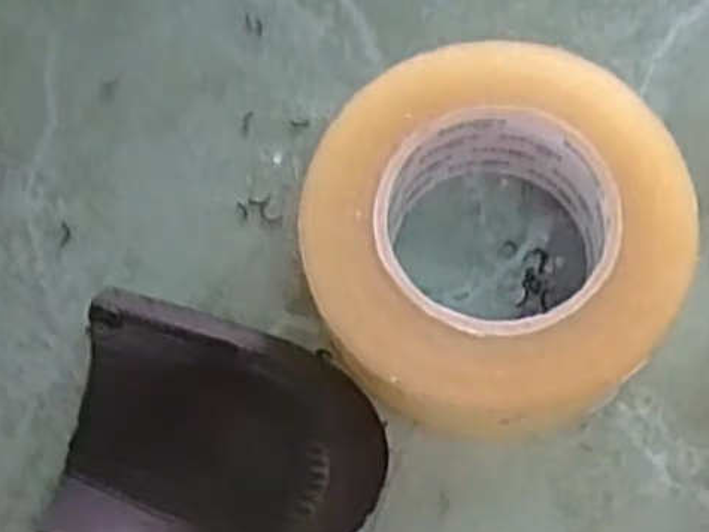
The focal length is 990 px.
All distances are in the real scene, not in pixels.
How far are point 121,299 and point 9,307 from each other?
0.059m

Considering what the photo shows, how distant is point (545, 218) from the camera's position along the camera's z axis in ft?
1.248

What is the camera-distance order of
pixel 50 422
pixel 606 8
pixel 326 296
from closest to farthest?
pixel 326 296, pixel 50 422, pixel 606 8

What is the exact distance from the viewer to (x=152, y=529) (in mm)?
321

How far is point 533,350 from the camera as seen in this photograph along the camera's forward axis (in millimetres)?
315

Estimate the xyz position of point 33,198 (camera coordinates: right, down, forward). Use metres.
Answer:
(-0.129, -0.027, 0.401)

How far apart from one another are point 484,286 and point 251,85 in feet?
0.424

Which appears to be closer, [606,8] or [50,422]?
[50,422]

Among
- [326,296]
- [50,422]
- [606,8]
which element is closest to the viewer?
[326,296]

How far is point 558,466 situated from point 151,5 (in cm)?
25.7

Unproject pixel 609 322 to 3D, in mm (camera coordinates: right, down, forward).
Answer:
(82, 18, 315)

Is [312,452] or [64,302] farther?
[64,302]

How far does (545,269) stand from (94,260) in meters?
0.174

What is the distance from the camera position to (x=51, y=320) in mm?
379

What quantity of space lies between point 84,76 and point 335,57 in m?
0.106

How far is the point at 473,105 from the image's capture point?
0.346 m

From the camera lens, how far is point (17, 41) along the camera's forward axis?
0.434m

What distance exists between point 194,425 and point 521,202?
0.494 feet

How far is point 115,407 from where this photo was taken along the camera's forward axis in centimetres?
34.0

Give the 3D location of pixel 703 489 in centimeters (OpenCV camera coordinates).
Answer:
(12.2, 7.8, 34.3)

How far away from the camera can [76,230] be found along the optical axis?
0.396 meters

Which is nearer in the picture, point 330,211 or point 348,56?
point 330,211

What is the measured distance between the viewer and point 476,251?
0.378 meters
